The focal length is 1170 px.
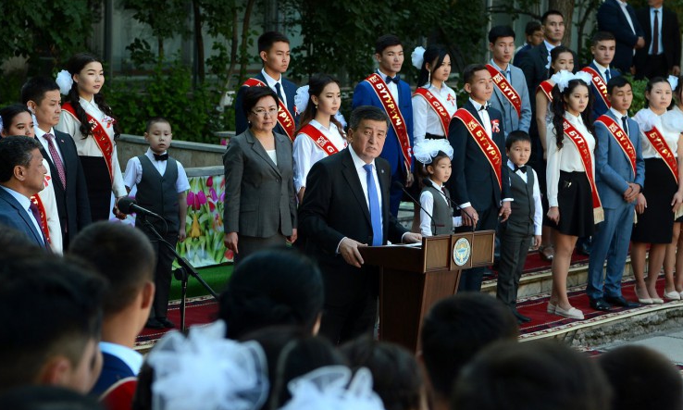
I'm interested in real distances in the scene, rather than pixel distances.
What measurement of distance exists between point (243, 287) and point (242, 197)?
3.79 m

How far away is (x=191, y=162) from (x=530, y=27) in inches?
121

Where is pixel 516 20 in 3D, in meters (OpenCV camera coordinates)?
(2.54, -2.67, 17.08)

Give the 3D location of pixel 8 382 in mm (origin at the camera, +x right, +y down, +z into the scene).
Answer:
(-598, 319, 2100)

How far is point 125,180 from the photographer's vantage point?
7.11 metres

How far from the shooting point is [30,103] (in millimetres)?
6037

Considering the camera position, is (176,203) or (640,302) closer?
(176,203)

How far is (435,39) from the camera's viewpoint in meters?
15.2

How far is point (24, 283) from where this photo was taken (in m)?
2.18

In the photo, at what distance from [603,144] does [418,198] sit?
5.21ft

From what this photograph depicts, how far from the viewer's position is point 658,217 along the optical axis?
335 inches

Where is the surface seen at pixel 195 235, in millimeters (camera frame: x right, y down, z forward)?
(-1049, 220, 8437)

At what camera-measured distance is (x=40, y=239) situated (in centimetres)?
488

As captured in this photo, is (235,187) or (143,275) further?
(235,187)

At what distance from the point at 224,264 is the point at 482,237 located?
10.3 feet

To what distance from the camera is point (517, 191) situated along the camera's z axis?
25.6 feet

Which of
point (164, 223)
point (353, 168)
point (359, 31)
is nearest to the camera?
point (353, 168)

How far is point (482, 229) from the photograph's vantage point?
780cm

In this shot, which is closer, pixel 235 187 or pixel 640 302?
pixel 235 187

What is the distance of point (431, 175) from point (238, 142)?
4.32 feet

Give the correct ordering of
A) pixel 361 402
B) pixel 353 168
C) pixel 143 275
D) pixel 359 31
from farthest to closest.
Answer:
1. pixel 359 31
2. pixel 353 168
3. pixel 143 275
4. pixel 361 402

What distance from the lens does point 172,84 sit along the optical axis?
11.3 m

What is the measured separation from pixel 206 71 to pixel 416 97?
19.2 feet
